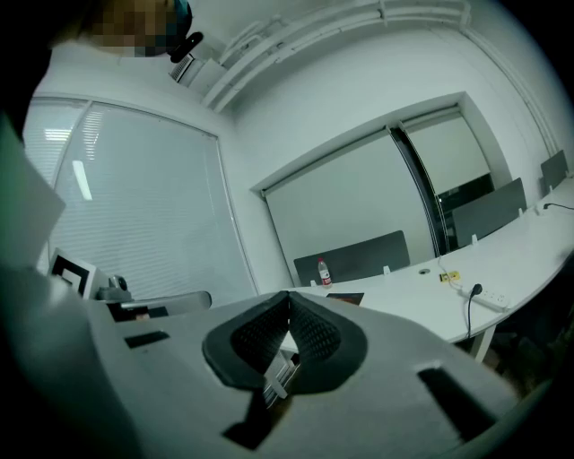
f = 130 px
For this image, determine the depth of the spot at (353, 228). In millimeters, please. Use a full sentence.
The spot at (353, 228) is at a depth of 1001 millimeters.
For this image, determine the depth of the spot at (238, 190). In millimeters, please. Use a full sentence.
The spot at (238, 190) is at a depth of 1193 millimeters.
For this image, determine the depth of the spot at (229, 209). In millimeters, please. Use a full sentence.
The spot at (229, 209) is at a depth of 1082 millimeters.
For this image, determine the depth of the spot at (300, 238). In millimeters, please. Use a full sentence.
The spot at (300, 238) is at a depth of 1237 millimeters.
